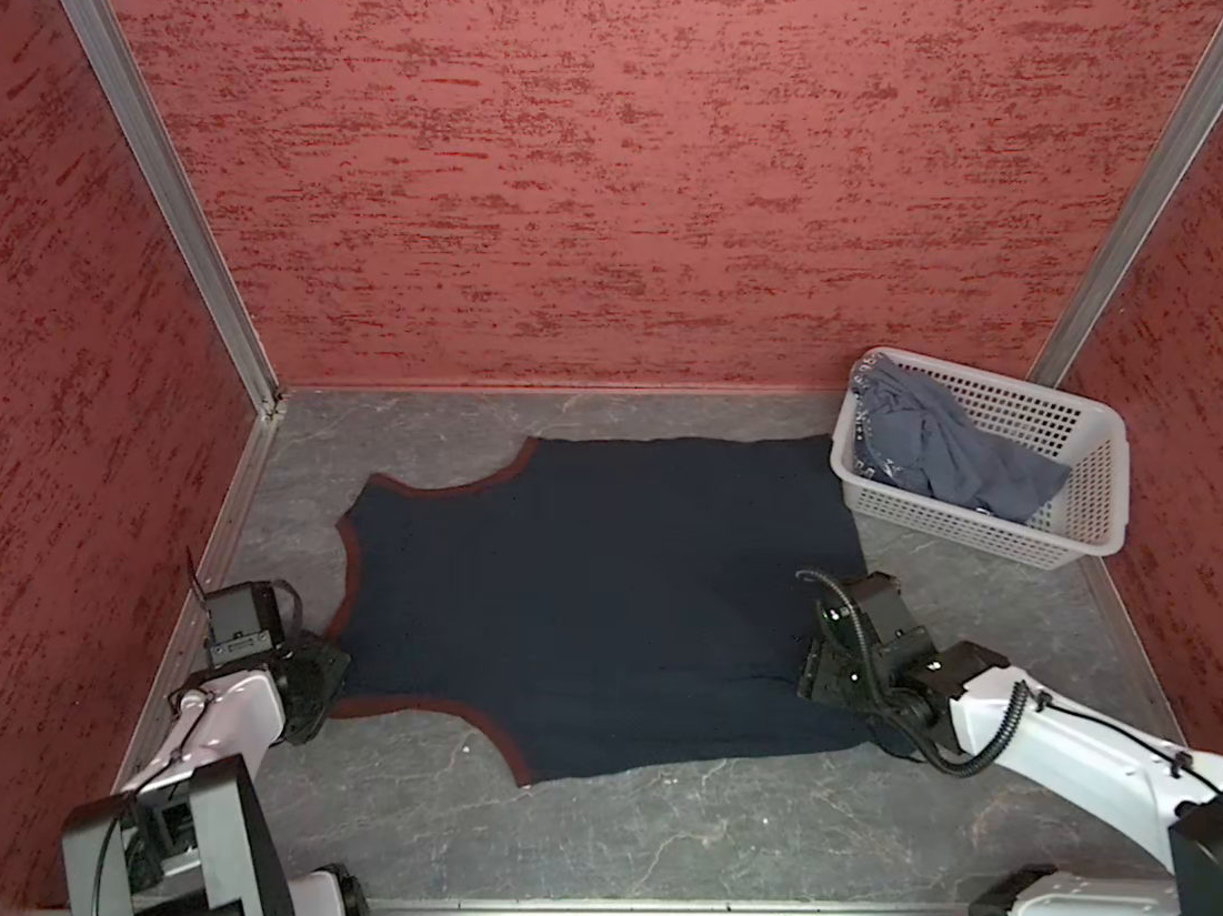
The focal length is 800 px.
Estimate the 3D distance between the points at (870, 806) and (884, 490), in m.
0.370
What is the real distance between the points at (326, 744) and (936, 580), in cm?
76.8
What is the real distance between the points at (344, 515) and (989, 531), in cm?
83.4
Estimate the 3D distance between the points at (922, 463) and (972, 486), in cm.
6.8
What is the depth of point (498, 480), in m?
1.113
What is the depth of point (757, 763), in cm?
87.8
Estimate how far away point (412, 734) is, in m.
0.896
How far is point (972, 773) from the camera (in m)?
0.552
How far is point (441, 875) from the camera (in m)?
0.806
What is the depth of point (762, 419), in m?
1.220
